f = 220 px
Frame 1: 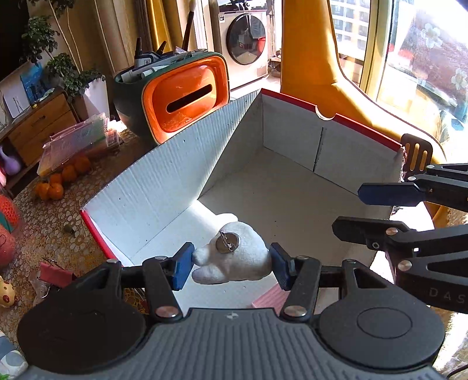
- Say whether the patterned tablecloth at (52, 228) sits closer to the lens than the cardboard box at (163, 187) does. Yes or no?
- No
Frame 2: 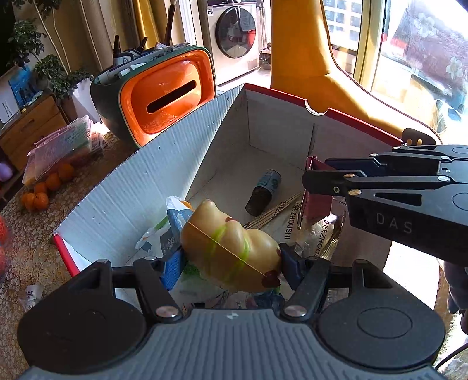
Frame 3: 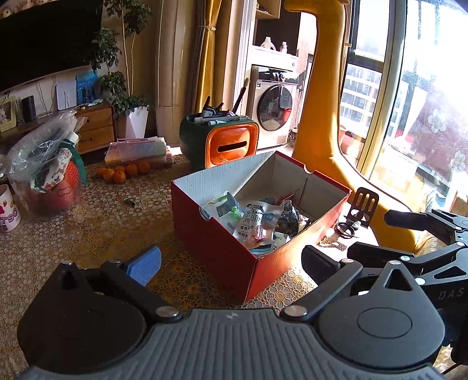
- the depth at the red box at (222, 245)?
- Measured from the camera, the red box at (222, 245) is 29 cm away.
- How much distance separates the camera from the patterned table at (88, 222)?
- From the viewpoint of this photo, the patterned table at (88, 222) is 40 cm away.
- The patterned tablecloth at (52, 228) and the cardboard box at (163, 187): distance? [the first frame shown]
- The direct distance between the patterned tablecloth at (52, 228) and the cardboard box at (163, 187) works out to 25 cm.
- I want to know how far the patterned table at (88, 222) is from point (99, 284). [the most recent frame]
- As the crow flies, the patterned table at (88, 222) to point (99, 284) is 41 cm.
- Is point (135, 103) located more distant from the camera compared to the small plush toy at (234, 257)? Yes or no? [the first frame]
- Yes
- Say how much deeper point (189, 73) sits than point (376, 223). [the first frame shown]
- Compared with point (376, 223), point (189, 73) is farther from the lens by 21 cm.
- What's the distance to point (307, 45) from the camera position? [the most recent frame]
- Point (307, 45) appears at a camera distance of 189 cm.
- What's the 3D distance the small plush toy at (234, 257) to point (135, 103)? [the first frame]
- Going straight from the small plush toy at (234, 257) to point (135, 103) covers 28 cm.
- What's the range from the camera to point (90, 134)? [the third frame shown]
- The camera depth at point (90, 134) is 137 cm.
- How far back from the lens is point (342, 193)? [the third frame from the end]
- Along the camera's viewing axis, point (342, 193) is 28 cm out.
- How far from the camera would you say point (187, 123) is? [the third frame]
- Point (187, 123) is at a depth of 56 cm.
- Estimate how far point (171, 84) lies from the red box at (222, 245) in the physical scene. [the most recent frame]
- The red box at (222, 245) and point (171, 84) are 163 cm apart.
